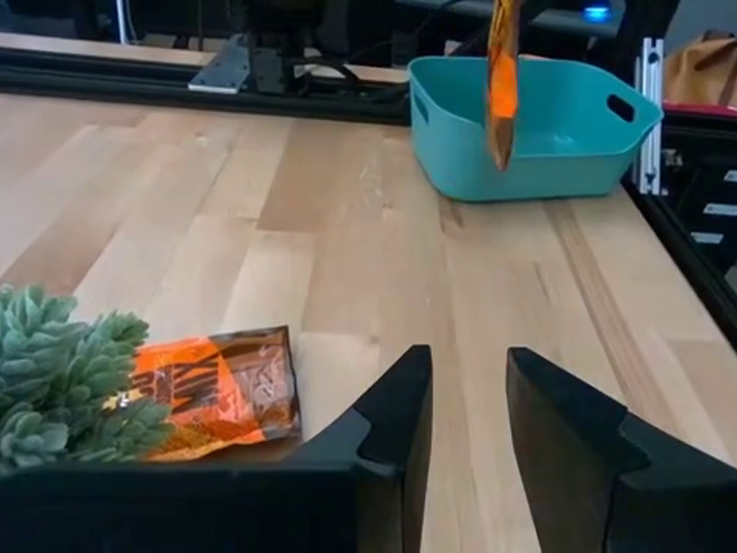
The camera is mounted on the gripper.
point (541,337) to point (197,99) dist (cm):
41.9
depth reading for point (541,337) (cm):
30.7
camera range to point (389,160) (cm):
47.1
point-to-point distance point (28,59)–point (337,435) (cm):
65.9
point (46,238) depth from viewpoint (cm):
35.9
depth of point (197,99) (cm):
52.4
